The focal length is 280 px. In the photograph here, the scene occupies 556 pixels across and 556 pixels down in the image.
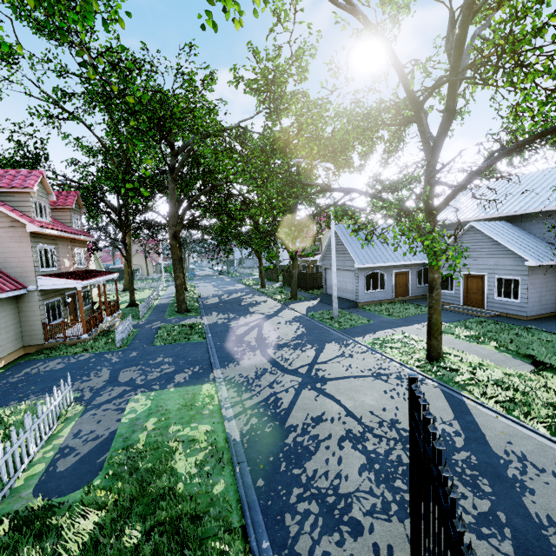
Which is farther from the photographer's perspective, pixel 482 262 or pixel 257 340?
pixel 482 262

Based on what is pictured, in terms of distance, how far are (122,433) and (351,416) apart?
20.4 ft

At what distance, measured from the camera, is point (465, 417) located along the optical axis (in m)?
7.46

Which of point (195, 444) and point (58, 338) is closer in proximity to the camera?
point (195, 444)

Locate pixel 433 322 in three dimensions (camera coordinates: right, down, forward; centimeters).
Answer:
(601, 173, 1077)

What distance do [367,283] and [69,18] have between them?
20328 mm

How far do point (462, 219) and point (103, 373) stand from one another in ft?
79.5

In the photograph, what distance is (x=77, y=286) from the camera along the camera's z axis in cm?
1473

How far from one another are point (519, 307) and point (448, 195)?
10.4m

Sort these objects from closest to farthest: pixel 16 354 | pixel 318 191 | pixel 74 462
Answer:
pixel 74 462 → pixel 318 191 → pixel 16 354

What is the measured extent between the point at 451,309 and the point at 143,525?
1941 cm

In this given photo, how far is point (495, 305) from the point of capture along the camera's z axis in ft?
54.3

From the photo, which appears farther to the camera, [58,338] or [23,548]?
[58,338]

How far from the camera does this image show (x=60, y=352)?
13.8 meters

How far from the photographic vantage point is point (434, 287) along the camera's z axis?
10617mm

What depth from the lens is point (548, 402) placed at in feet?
25.2

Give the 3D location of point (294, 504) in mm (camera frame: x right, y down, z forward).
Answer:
(315, 4204, 5164)

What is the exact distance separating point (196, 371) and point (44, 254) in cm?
1150

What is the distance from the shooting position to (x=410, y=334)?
14.0m

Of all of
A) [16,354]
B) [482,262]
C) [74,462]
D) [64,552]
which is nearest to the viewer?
[64,552]

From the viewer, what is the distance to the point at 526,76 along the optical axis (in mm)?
6402

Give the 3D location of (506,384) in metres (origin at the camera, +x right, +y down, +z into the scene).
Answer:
(7.22, 3.36, 8.77)

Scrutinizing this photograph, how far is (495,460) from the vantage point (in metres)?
5.95
